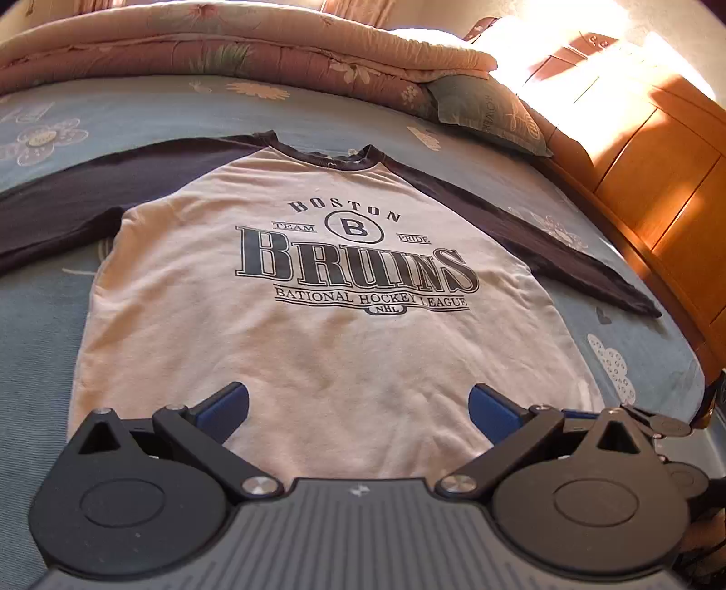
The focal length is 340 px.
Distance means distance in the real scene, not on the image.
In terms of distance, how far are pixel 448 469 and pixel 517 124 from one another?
3.401 feet

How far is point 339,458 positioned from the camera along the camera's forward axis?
17.4cm

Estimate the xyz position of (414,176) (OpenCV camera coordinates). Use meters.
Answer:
(0.084, -0.197, 0.482)

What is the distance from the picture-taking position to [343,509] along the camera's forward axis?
0.176 ft

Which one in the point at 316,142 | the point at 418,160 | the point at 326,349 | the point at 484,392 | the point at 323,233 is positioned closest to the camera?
the point at 484,392

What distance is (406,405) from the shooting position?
0.209m

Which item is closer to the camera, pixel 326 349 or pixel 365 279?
pixel 326 349

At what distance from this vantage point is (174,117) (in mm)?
414

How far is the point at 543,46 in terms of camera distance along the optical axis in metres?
0.921

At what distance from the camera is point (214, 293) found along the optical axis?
0.709 feet

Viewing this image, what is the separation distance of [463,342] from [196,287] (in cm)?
21.1

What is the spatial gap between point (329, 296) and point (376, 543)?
217 mm

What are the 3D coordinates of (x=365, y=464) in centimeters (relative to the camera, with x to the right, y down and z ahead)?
(0.3, 8.9, 17.7)

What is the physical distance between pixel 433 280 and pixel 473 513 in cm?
27.2

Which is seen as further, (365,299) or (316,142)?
(316,142)

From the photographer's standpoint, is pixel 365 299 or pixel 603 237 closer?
pixel 365 299

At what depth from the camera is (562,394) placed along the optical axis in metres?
0.269

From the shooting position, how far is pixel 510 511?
0.049m

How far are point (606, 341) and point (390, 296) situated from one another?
0.331 meters

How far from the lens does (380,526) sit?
0.163 feet

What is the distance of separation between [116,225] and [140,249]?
38 mm

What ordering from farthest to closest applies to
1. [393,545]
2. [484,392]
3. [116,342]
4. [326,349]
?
[326,349] → [116,342] → [484,392] → [393,545]

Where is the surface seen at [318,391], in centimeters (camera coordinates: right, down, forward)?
(-2.5, 5.1, 20.1)
